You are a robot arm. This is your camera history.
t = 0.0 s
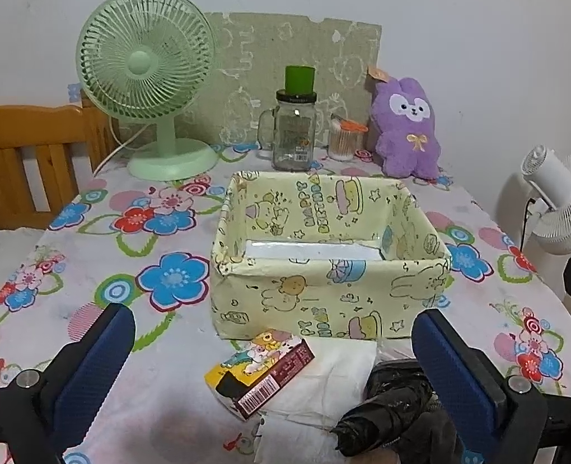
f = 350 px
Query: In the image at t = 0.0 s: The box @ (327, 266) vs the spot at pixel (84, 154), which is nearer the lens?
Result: the box @ (327, 266)
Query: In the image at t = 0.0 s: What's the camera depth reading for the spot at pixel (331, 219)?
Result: 15.7 inches
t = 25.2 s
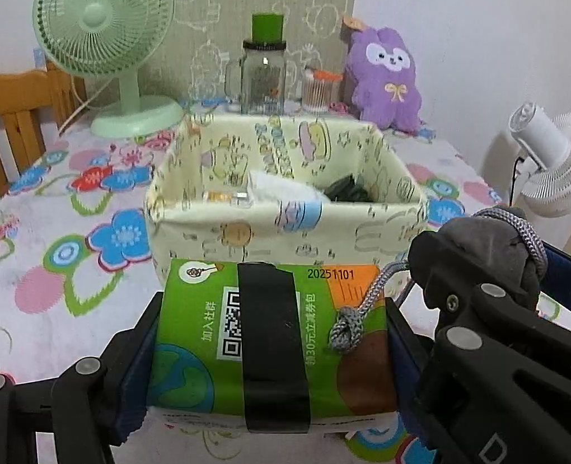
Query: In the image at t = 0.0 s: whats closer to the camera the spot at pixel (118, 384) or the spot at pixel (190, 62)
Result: the spot at pixel (118, 384)
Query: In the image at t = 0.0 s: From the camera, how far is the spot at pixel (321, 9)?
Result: 23.0 inches
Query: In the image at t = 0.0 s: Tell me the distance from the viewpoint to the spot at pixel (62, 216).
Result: 17.6 inches
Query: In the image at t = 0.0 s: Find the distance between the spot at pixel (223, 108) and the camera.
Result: 27.0 inches
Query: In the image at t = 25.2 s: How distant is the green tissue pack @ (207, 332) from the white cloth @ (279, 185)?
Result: 9.5 inches
